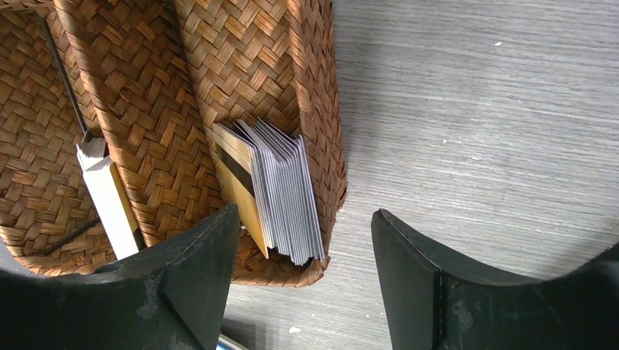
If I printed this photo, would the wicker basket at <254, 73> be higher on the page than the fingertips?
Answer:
yes
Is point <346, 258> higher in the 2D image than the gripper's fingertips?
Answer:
no
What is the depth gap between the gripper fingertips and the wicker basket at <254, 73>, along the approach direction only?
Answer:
8.6 cm
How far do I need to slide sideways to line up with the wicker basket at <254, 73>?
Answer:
3.1 cm left
